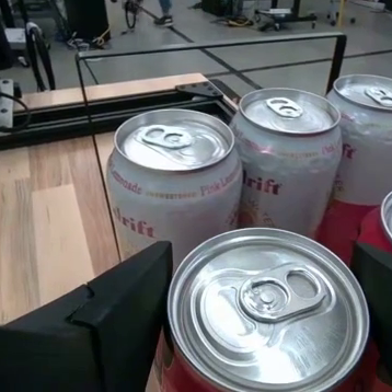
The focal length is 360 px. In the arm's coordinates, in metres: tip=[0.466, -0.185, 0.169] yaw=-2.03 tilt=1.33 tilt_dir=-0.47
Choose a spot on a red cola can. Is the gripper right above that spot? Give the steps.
Red cola can: pixel (266, 325)
Spot straight below the gripper: (264, 257)
Gap right in the picture ~ -0.002 m
Gap up in the picture ~ -0.025 m
Picture right, in the arm's axes = (cos(yaw), sin(yaw)) = (cos(-2.03), sin(-2.03)) = (-0.443, -0.896)
Picture up, in the arm's axes = (-sin(yaw), cos(yaw)) = (0.896, -0.443)
Move = gap right * picture right + gap up * picture up = -0.002 * (-0.443, -0.896) + (-0.025) * (0.896, -0.443) = (-0.022, 0.013) m
Goal = tip + move = (0.466, -0.185) + (-0.022, 0.013) = (0.444, -0.172) m
Length of the move = sqrt((-0.022)**2 + 0.013**2) = 0.026 m
Lined up (within 0.02 m)? 0.026 >= 0.02, so no
